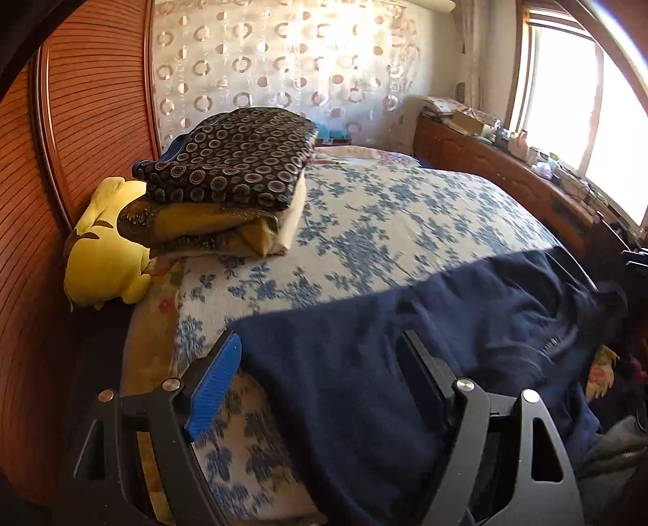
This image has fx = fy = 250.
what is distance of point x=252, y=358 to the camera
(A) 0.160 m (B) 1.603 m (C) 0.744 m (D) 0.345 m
A
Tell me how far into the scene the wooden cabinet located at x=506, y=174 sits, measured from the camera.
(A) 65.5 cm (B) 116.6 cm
B
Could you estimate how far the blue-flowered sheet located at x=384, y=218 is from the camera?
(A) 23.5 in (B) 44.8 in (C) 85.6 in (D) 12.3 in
D
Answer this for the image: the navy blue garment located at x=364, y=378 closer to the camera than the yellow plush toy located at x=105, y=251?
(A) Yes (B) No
A
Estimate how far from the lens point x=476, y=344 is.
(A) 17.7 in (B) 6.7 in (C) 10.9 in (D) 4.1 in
B
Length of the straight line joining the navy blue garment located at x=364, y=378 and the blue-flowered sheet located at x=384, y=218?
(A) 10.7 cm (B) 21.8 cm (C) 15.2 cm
B
